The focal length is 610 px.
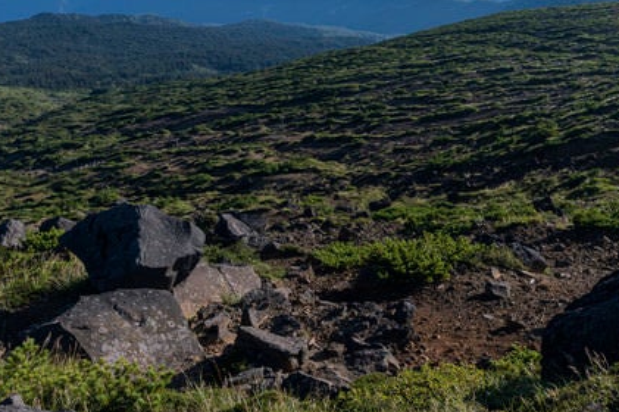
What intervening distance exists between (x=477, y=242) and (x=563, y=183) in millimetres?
9441

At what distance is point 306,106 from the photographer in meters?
63.7

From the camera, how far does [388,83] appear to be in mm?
67569

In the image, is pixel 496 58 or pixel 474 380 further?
pixel 496 58

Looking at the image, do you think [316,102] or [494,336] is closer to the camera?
[494,336]

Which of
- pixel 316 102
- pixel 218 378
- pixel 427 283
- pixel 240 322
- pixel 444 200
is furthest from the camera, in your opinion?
pixel 316 102

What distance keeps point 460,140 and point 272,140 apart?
60.6ft

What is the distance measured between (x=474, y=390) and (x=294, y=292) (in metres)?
5.32

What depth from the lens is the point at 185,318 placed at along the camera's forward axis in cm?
959

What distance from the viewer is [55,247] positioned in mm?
12713

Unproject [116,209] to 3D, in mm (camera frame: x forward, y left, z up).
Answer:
(11436, 3444, -50)

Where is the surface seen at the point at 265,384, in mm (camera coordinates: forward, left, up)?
(7318, 493, -2069)

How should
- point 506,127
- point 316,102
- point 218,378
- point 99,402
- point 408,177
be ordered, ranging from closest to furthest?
point 99,402, point 218,378, point 408,177, point 506,127, point 316,102

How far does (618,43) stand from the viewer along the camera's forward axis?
222 ft

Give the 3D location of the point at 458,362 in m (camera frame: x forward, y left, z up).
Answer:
(8.69, -2.12, -2.22)

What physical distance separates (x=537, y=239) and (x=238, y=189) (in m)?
21.3

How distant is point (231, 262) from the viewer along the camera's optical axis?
42.0 feet

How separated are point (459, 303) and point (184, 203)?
22762mm

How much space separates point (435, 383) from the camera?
7.36m

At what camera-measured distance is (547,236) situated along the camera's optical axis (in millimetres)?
15001

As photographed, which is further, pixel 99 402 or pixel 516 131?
pixel 516 131

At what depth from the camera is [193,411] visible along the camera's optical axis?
262 inches

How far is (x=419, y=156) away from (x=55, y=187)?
97.2 feet
